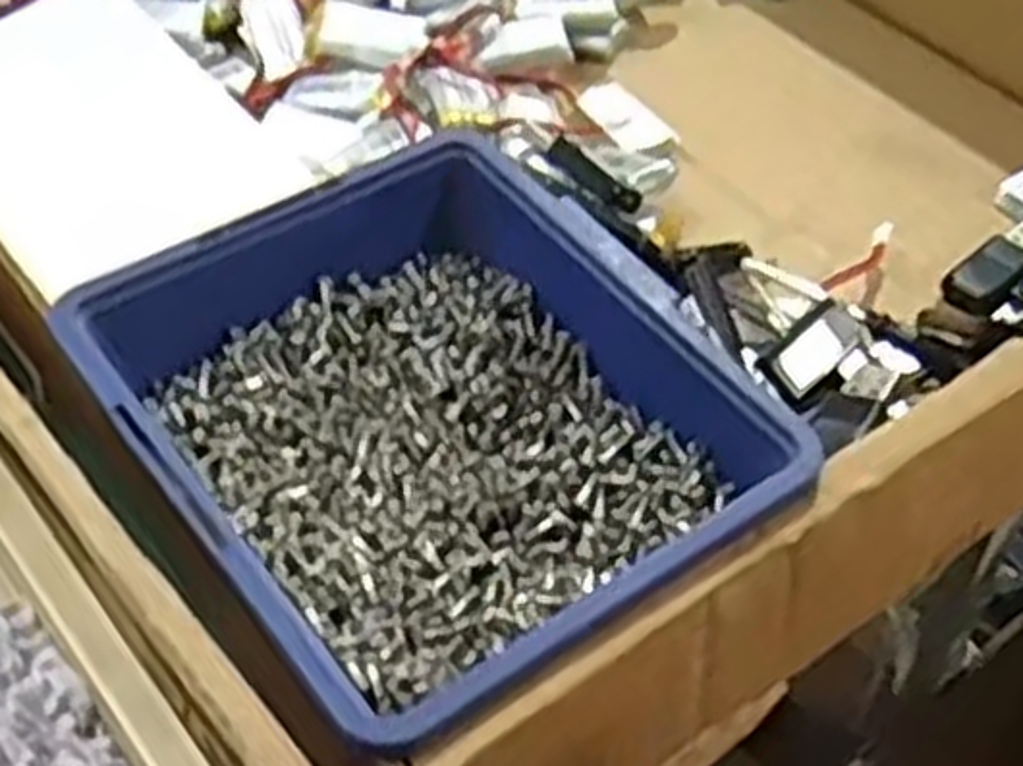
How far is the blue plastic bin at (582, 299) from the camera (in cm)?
33.5
